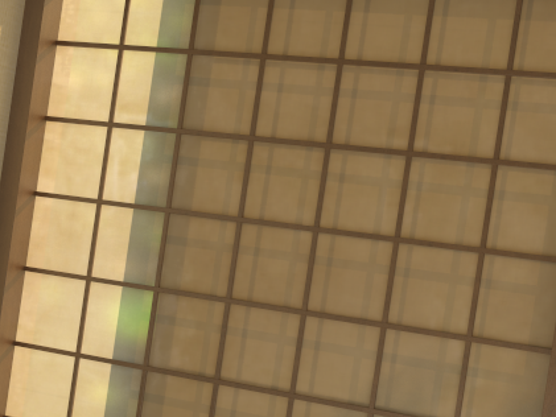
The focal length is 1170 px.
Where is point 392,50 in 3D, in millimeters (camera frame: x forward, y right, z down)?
(3442, 334, -455)

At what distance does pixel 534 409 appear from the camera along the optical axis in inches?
124

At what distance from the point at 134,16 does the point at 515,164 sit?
1.35m

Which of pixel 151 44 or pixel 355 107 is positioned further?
pixel 151 44

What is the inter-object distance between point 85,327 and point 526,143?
59.9 inches

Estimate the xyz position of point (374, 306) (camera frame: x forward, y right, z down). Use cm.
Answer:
(337, 28, 28)

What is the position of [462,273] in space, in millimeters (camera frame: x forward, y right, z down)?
(3276, 520, 184)

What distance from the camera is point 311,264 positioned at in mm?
3468

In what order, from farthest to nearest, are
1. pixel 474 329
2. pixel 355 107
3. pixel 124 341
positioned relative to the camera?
pixel 124 341 > pixel 355 107 > pixel 474 329

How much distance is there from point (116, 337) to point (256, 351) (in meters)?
0.50

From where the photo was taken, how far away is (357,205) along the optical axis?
11.3 ft

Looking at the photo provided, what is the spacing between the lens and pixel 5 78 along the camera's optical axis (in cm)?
385

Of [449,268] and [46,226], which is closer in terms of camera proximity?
[449,268]

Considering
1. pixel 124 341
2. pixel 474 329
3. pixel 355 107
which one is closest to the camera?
pixel 474 329

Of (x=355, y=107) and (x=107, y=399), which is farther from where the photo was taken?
(x=107, y=399)

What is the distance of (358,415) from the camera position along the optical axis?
336 cm

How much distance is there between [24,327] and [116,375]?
39 centimetres

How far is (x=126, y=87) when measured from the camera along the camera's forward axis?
381 cm

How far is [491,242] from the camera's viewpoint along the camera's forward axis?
10.7 feet

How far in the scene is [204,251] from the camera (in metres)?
3.63

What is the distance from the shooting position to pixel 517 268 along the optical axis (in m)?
3.21

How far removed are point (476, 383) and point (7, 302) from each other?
157cm

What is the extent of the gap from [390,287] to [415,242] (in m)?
0.15
